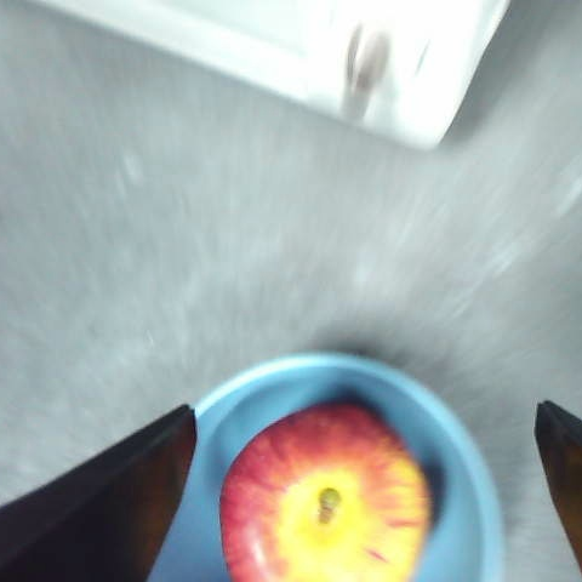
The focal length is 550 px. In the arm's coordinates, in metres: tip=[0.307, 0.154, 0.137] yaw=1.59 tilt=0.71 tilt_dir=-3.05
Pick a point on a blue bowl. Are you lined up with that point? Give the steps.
Blue bowl: at (462, 552)
Where the gripper would land, going straight down: (377, 439)
Offset right in the picture ≈ 0.029 m
Offset up in the picture ≈ -0.036 m
Picture right, in the arm's axes = (cos(yaw), sin(yaw)) = (cos(1.59), sin(1.59)) = (-0.019, 1.000)
Picture up, in the arm's axes = (-sin(yaw), cos(yaw)) = (-1.000, -0.019)
Move = offset right × picture right + offset up × picture up = 0.029 × (-0.019, 1.000) + (-0.036) × (-1.000, -0.019) = (0.035, 0.030) m
Target = tip + move = (0.307, 0.154) + (0.035, 0.030) = (0.342, 0.184) m
Distance to move = √(0.035² + 0.030²) = 0.046 m
Lined up (within 0.02 m)? 0.046 ≥ 0.02, so no
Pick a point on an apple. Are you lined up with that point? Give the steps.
Apple: at (325, 502)
Where the gripper would land, going straight down: (377, 439)
Offset right in the picture ≈ -0.015 m
Offset up in the picture ≈ -0.020 m
Picture right, in the arm's axes = (cos(yaw), sin(yaw)) = (cos(1.59), sin(1.59)) = (-0.019, 1.000)
Picture up, in the arm's axes = (-sin(yaw), cos(yaw)) = (-1.000, -0.019)
Move = offset right × picture right + offset up × picture up = -0.015 × (-0.019, 1.000) + (-0.020) × (-1.000, -0.019) = (0.020, -0.015) m
Target = tip + move = (0.307, 0.154) + (0.020, -0.015) = (0.327, 0.139) m
Distance to move = √(0.020² + (-0.015)²) = 0.025 m
Lined up (within 0.02 m)? 0.025 ≥ 0.02, so no
